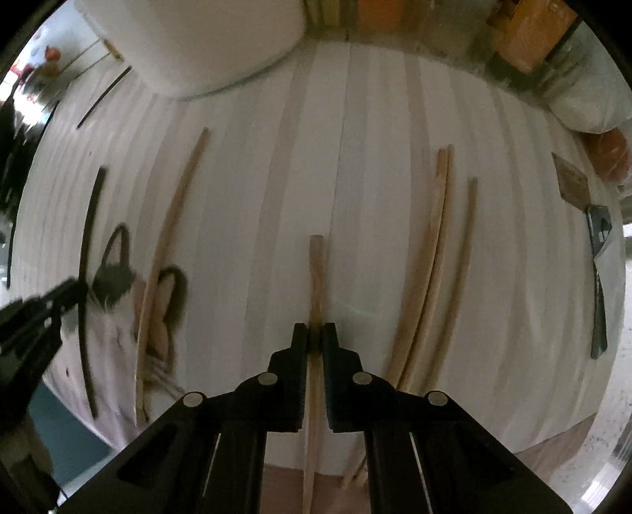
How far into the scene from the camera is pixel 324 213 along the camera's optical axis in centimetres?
12.3

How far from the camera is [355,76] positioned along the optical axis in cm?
12.7

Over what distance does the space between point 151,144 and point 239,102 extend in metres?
0.076

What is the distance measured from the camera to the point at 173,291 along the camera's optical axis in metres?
0.128

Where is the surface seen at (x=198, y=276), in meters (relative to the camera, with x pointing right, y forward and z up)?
(-0.066, 0.126, -0.006)

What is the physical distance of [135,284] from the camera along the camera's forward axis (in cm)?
13.0

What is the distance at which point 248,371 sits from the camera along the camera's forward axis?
0.122 metres

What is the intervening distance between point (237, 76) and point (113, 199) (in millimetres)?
131

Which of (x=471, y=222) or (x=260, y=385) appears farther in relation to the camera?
(x=471, y=222)

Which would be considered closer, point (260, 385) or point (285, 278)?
point (260, 385)

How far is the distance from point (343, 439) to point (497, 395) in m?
0.104

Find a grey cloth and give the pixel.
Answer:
(598, 276)

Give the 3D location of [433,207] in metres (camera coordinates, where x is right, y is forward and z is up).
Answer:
(0.063, 0.119, 0.032)

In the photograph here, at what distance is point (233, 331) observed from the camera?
12.3 centimetres

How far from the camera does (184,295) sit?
0.127 m

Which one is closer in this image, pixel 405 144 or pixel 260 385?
pixel 260 385

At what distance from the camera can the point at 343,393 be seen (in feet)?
0.226

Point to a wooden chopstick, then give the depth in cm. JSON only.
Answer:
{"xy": [316, 272], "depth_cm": 12.1}

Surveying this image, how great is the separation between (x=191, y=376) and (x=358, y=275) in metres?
0.114
